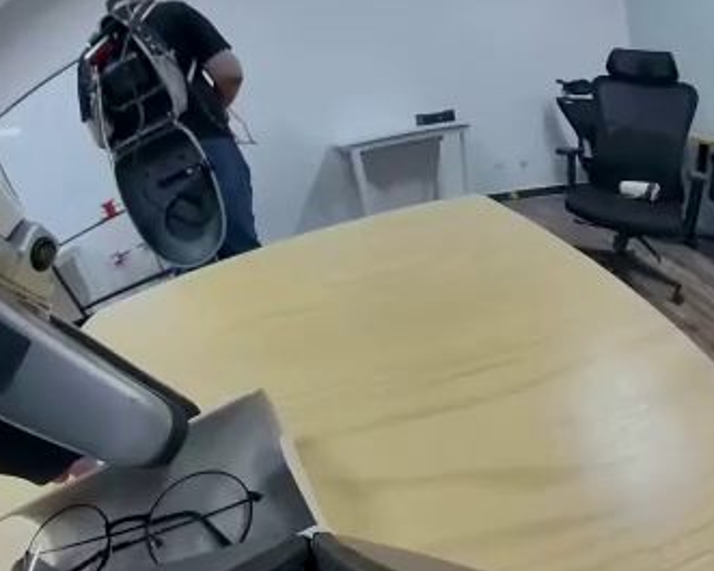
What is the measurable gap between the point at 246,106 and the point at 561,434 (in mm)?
3032

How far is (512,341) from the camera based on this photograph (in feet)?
0.62

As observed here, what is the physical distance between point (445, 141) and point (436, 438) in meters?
3.28

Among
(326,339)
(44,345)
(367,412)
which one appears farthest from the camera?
(326,339)

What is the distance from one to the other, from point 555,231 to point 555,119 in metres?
1.51

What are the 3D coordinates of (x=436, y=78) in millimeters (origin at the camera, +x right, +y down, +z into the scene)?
(715, -1826, 2786)

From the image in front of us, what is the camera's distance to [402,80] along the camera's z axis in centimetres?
274.4

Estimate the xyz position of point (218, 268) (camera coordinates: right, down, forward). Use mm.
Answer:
(-190, -30, 437)

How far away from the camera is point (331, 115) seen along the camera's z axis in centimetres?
274.0

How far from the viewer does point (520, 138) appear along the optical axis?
3.13 m

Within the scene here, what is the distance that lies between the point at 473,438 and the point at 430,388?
0.04m

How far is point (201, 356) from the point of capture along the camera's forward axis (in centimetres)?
24.5

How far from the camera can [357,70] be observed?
2.64 metres

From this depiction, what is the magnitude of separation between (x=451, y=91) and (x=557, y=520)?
3.40 m

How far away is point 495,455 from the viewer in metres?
0.13

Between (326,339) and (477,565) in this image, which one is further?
(326,339)

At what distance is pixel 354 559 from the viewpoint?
72mm

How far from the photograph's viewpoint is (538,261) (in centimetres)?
26.8

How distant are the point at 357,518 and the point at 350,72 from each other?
3.15 m

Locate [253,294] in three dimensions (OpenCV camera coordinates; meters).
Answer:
(-0.106, 0.006, 0.328)

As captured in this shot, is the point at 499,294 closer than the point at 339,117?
Yes

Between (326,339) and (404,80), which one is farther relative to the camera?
(404,80)

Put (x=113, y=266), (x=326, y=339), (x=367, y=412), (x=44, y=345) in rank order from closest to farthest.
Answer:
1. (x=44, y=345)
2. (x=367, y=412)
3. (x=326, y=339)
4. (x=113, y=266)
